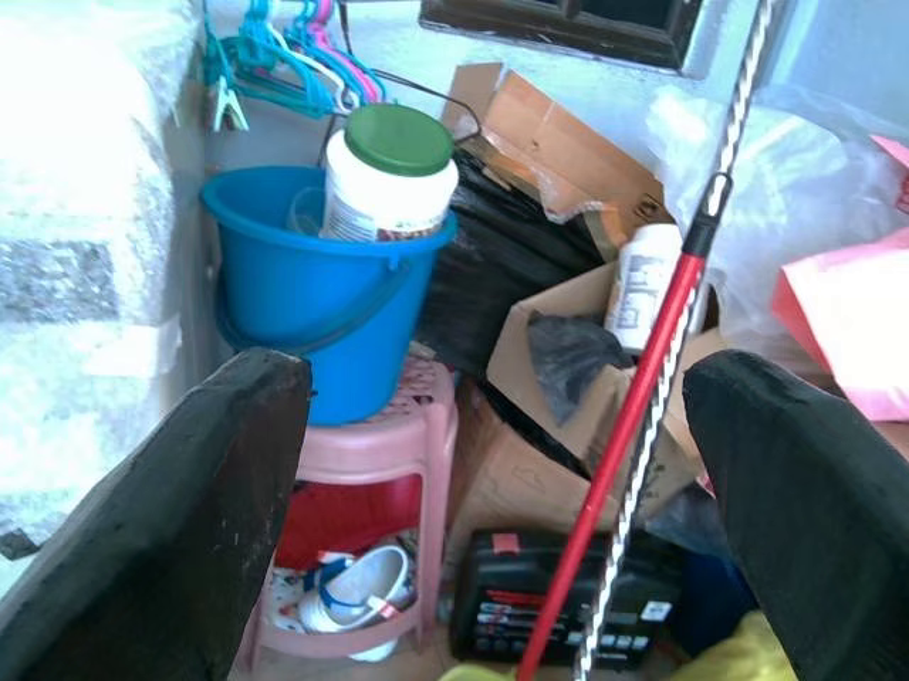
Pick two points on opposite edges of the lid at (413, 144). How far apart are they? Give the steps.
Actual span: about 10.9 cm
Edge pixels: (346, 125), (450, 155)
Apparent span = sqrt((450 - 346)^2 + (155 - 125)^2) = 108 px
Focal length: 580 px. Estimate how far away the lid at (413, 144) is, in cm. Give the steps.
Depth = focal length * actual span / apparent span = 580 * 10.9 / 108 = 58.5 cm
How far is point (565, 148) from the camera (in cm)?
85.8
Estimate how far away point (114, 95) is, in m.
0.315
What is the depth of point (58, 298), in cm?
33.2
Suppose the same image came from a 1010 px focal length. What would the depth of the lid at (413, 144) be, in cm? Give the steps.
Depth = focal length * actual span / apparent span = 1010 * 10.9 / 108 = 101.9 cm
